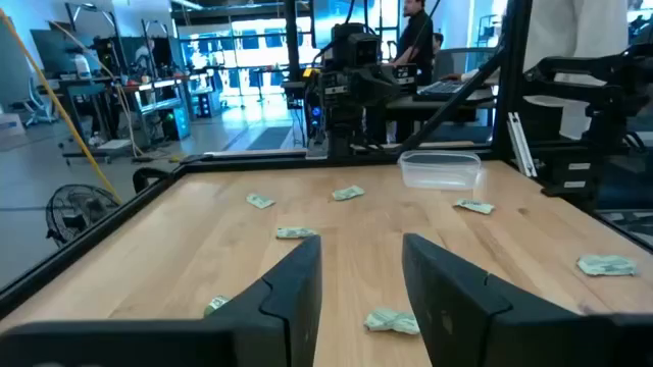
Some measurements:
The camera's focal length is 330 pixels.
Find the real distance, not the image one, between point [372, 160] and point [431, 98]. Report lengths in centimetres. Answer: 52.4 cm.
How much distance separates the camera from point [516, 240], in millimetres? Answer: 427 mm.
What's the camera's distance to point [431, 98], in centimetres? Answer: 113.4 cm.
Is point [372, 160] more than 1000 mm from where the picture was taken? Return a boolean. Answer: False
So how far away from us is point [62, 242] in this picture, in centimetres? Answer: 160.3 cm.
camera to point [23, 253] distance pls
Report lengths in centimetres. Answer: 205.8 cm.
